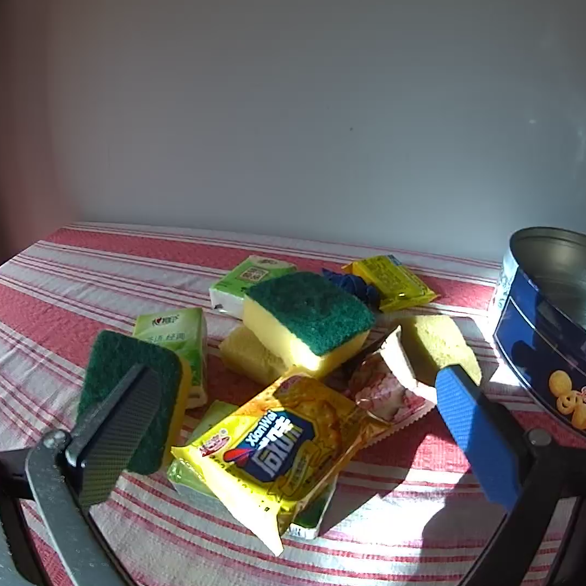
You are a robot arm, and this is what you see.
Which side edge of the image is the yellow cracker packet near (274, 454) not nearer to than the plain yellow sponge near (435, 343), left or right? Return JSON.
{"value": "right"}
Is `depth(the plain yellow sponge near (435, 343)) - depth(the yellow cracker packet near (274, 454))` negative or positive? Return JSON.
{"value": "positive"}
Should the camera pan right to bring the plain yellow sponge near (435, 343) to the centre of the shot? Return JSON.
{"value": "yes"}
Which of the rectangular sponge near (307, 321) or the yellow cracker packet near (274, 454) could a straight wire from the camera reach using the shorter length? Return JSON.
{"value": "the yellow cracker packet"}
